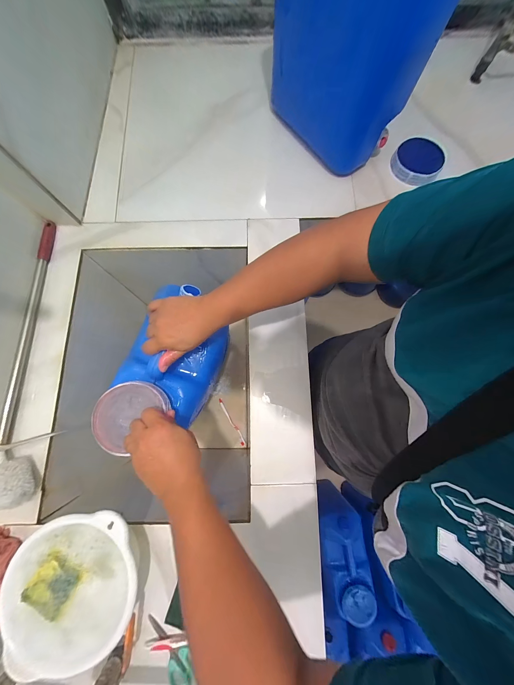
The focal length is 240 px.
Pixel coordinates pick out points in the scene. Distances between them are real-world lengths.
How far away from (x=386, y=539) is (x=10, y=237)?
0.812m

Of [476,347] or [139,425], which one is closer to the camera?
[476,347]

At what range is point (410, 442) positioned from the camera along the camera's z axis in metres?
0.261

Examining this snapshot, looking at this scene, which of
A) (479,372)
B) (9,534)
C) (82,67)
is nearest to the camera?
(479,372)

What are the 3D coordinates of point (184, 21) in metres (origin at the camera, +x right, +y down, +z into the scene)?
(-0.210, -0.935, 0.685)

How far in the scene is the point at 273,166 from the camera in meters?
0.683

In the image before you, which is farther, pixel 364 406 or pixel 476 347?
pixel 364 406

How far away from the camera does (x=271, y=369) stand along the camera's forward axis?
52.6cm

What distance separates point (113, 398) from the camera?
39.6 centimetres

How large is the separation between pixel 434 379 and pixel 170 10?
116.0 centimetres

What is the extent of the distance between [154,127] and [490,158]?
3.549 feet

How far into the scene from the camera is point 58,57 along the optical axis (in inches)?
20.90

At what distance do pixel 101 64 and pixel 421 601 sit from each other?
47.22 inches

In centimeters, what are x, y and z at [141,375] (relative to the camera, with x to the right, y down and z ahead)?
(-21.5, 6.2, 44.0)

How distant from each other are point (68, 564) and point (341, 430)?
1.562 ft

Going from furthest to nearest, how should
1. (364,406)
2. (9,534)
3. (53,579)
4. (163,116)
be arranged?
(163,116)
(9,534)
(53,579)
(364,406)

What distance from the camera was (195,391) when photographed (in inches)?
18.95

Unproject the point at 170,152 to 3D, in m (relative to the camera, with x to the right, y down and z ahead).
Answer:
(-0.269, -0.590, 0.730)

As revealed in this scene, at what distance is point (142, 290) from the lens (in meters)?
0.761

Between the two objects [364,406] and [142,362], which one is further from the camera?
[142,362]

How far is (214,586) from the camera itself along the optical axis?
0.721ft

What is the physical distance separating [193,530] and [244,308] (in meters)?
0.291

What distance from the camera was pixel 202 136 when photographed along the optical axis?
27.48 inches
